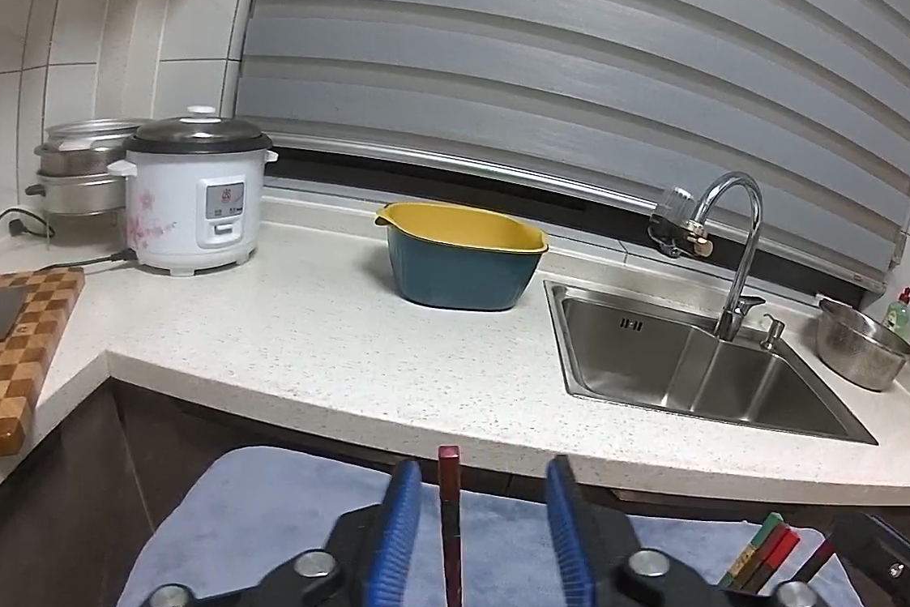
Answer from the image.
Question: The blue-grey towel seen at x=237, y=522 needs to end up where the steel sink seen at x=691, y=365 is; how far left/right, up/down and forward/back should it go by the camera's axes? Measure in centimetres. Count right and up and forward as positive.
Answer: 65.9, 10.9, 59.6

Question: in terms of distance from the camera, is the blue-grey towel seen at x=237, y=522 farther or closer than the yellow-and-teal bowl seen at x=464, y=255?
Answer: closer

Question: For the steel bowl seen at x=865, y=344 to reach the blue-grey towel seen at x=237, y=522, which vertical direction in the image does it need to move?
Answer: down

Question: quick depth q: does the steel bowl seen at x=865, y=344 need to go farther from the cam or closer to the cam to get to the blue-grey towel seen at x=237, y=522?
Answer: closer

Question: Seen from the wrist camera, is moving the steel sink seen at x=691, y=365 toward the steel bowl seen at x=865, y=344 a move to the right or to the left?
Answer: right

